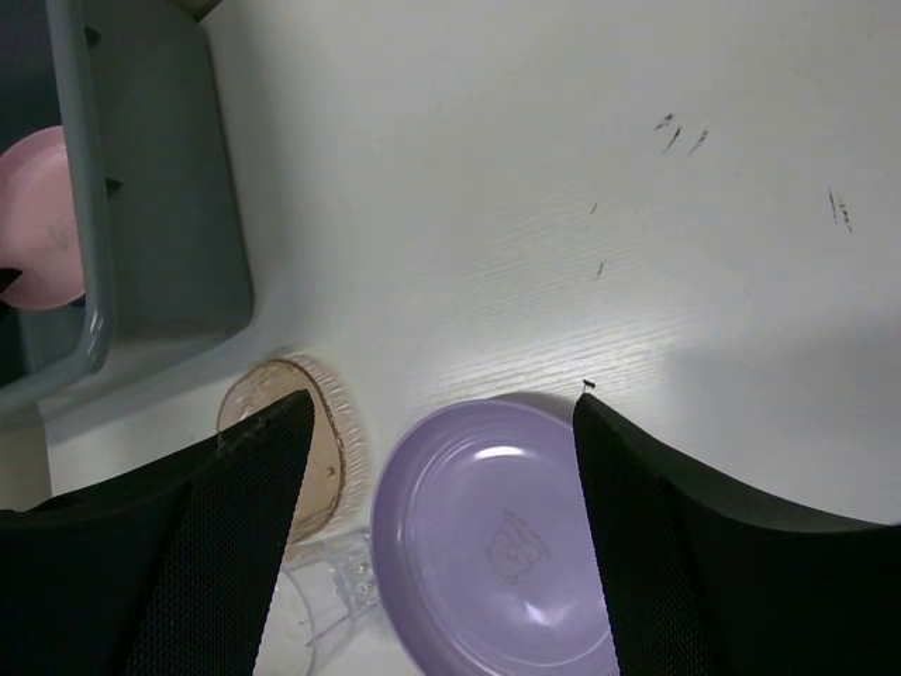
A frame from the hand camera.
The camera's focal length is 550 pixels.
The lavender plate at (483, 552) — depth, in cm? Close to 35.8 cm.
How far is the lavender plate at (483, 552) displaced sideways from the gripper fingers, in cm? About 1.9 cm to the right, I think.
